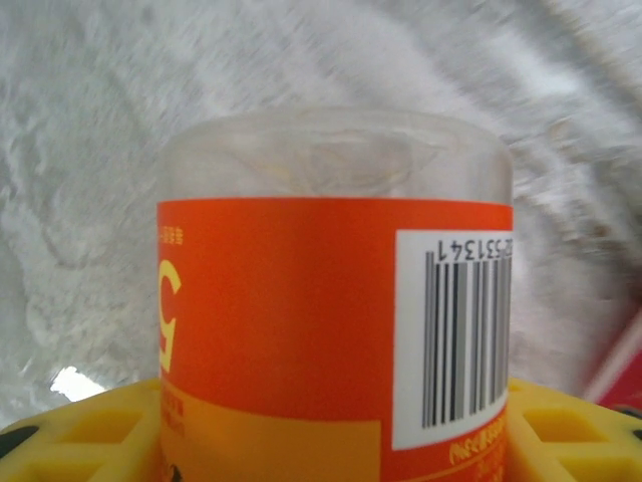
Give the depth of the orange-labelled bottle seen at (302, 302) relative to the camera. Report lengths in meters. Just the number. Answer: 0.048
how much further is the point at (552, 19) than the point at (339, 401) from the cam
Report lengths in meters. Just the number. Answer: 0.085
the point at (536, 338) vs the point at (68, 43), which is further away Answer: point at (536, 338)
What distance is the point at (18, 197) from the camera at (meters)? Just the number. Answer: 0.104
